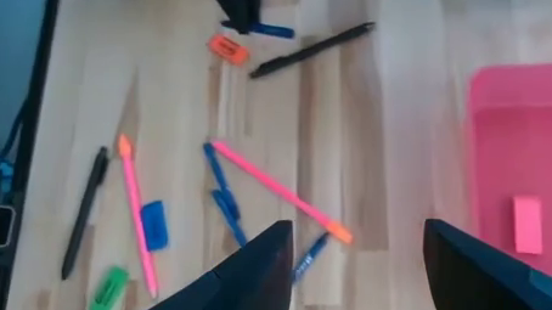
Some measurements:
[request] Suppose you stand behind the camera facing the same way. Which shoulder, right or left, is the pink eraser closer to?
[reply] right
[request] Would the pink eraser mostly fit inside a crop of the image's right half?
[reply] yes
